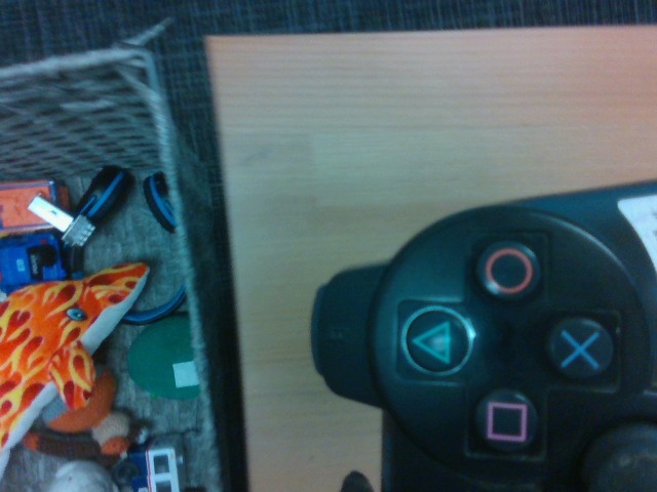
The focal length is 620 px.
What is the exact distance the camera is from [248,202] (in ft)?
0.819

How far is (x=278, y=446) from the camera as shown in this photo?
257 millimetres

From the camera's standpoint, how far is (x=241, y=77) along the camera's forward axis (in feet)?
0.812

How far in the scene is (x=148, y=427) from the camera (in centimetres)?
68.9

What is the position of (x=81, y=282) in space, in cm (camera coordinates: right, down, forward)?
(-25.0, 4.3, 63.1)

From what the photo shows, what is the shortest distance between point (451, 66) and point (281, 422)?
0.528 feet

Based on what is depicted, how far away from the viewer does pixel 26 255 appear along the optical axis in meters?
0.629

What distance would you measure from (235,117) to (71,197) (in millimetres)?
485

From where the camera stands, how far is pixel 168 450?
67.9 cm

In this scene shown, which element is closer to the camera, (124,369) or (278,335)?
(278,335)

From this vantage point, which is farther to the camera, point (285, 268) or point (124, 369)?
point (124, 369)

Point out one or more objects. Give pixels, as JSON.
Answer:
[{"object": "gamepad", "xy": [513, 350]}]

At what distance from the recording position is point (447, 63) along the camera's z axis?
0.252 meters

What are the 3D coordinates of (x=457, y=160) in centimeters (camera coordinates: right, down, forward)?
(5.2, -3.2, 25.3)

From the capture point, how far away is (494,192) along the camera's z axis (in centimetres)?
25.4

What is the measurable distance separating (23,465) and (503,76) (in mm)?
681

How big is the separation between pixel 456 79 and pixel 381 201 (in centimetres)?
5.8
